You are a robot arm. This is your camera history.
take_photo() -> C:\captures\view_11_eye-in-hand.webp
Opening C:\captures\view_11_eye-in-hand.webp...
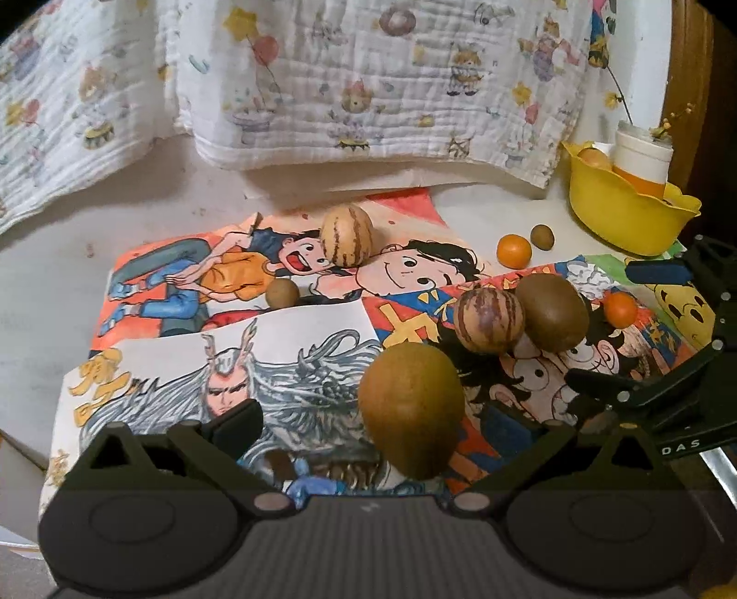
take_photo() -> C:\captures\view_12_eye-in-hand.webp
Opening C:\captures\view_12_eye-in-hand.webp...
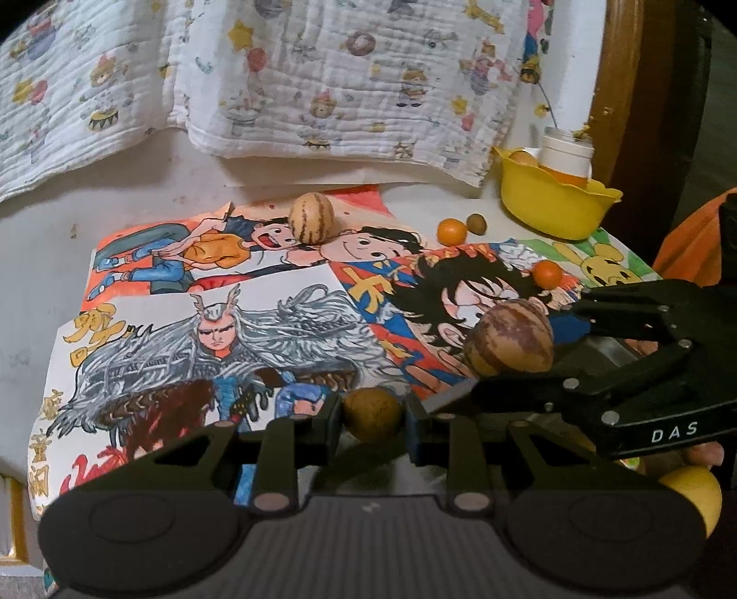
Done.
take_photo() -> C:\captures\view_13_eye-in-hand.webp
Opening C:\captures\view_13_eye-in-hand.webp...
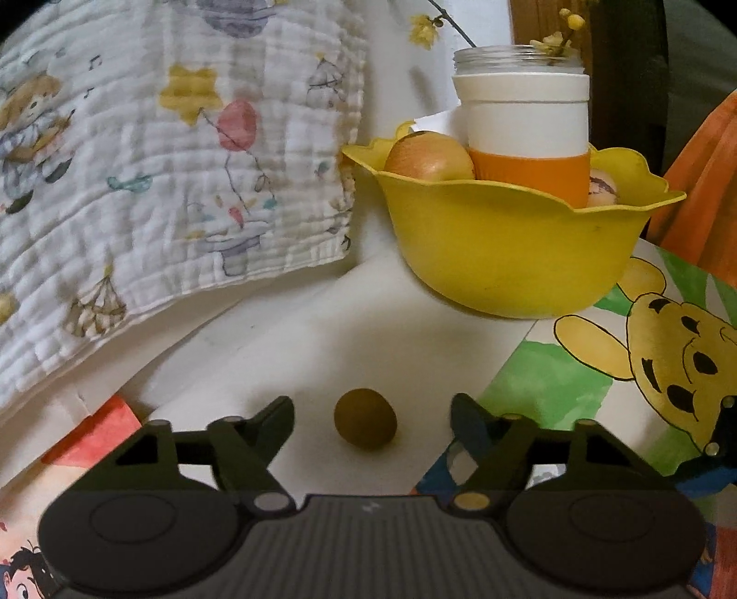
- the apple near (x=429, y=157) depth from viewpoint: 17.6cm
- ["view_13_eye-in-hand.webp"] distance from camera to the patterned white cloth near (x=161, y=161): 11.7cm
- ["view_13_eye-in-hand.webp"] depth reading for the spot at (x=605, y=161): 20.6cm
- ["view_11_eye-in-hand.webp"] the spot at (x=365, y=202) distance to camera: 37.7cm
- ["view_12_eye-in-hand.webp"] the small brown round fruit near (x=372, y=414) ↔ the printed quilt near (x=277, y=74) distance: 32.9cm
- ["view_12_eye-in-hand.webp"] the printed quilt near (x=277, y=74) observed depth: 27.0cm
